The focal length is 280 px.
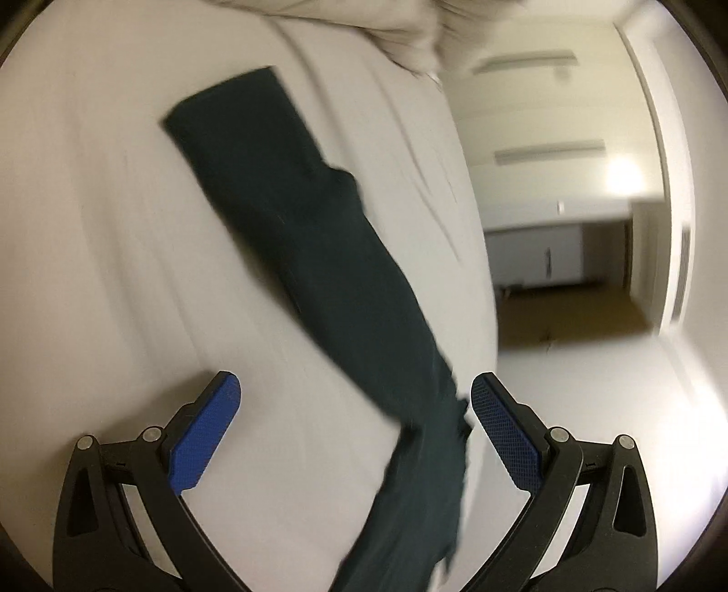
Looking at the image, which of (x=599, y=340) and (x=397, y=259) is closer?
(x=397, y=259)

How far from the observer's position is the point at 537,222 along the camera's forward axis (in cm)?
219.1

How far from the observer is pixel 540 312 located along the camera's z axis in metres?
2.438

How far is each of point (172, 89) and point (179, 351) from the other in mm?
102

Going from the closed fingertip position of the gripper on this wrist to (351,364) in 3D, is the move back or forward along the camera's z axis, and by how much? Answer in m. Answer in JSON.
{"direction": "forward", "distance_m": 0.029}

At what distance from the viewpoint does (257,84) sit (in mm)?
111

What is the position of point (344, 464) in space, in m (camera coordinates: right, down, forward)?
(-0.009, 0.108, 0.156)

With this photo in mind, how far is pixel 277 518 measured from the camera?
102 millimetres

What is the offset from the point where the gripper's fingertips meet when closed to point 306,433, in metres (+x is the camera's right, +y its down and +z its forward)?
(-0.027, 0.037, 0.000)

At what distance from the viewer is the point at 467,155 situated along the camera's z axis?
1798 millimetres

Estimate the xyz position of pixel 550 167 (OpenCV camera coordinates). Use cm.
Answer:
(138.2, -91.5, 154.1)

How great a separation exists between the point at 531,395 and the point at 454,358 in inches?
72.38

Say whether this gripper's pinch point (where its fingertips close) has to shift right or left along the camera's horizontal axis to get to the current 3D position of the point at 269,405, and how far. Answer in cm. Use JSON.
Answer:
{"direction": "left", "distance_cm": 3.9}

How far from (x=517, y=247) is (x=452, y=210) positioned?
3022 mm

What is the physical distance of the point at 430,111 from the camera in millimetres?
496

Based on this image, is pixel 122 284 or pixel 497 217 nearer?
pixel 122 284

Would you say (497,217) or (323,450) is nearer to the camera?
(323,450)

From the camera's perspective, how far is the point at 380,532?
0.188m

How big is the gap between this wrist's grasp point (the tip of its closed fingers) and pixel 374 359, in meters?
0.053

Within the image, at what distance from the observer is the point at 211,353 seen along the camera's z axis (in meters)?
0.091

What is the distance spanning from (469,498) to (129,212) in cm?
96.7

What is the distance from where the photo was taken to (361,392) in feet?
0.591

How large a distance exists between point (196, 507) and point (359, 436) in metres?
0.121

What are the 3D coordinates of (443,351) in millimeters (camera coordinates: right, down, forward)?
(118, 81, 379)

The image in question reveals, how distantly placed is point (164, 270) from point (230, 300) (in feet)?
0.099

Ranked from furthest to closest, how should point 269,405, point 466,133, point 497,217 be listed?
point 497,217 > point 466,133 > point 269,405

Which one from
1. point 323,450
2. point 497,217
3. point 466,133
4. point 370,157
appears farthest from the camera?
point 497,217
